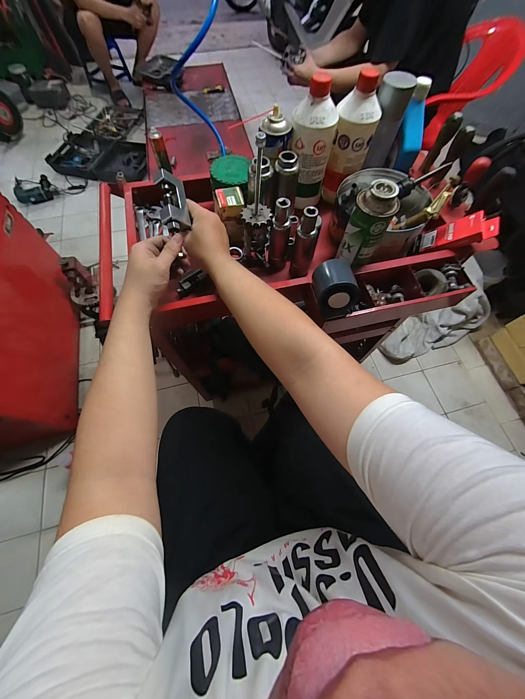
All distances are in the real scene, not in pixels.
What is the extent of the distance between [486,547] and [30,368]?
123.3 centimetres

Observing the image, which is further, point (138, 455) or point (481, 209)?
point (481, 209)

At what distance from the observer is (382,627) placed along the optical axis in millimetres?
71

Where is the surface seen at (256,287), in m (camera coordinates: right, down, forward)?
(-0.008, -0.094, 0.388)

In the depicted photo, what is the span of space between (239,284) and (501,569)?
378 millimetres

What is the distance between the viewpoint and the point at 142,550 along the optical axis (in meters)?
0.241

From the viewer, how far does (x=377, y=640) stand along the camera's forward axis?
6.8cm

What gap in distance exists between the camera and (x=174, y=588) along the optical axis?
1.300ft

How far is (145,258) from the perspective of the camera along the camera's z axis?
0.400 meters

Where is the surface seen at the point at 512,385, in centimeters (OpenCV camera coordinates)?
(112.6, 16.1, 115.0)

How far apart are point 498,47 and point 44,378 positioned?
89.95 inches

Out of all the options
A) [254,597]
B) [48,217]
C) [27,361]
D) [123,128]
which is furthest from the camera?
[123,128]

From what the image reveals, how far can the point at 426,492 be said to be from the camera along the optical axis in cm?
18.7

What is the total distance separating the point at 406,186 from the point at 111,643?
77.3 cm

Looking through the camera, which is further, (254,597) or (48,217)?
(48,217)

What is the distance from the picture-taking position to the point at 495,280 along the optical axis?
1.150m

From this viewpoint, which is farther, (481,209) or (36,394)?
(36,394)

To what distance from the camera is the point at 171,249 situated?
0.406 meters

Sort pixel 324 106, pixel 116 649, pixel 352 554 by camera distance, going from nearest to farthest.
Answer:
1. pixel 116 649
2. pixel 352 554
3. pixel 324 106

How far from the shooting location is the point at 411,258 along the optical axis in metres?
0.497

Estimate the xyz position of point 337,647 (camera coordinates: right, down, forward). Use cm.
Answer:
(2.0, 7.9, 6.7)

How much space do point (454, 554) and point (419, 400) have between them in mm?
1126

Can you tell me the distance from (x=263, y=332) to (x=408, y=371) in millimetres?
1083
